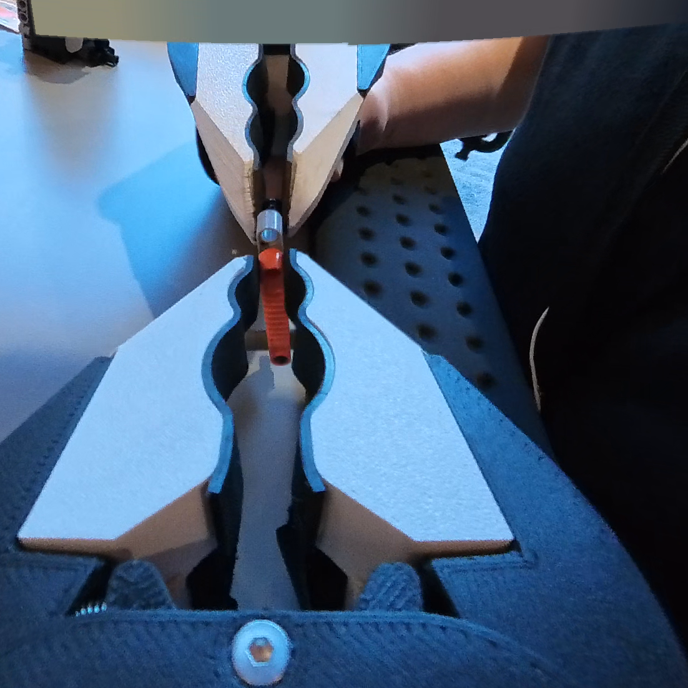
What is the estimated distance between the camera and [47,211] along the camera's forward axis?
0.719 ft

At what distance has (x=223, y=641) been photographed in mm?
53

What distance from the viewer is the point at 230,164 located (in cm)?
16.2

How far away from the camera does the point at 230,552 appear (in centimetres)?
16.0

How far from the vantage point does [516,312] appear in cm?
27.6

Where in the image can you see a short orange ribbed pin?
(274, 310)

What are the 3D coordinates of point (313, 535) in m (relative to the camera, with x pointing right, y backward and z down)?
(-0.006, -0.082, 0.029)

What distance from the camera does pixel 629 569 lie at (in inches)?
2.71

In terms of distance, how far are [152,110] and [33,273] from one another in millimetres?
168

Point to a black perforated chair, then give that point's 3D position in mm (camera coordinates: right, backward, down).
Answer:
(410,274), at (31, -261, -38)

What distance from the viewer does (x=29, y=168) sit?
232 millimetres

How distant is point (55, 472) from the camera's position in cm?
7.0

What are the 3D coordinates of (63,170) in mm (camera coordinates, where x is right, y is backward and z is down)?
(-150, -240, -93)

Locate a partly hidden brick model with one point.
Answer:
(67, 50)
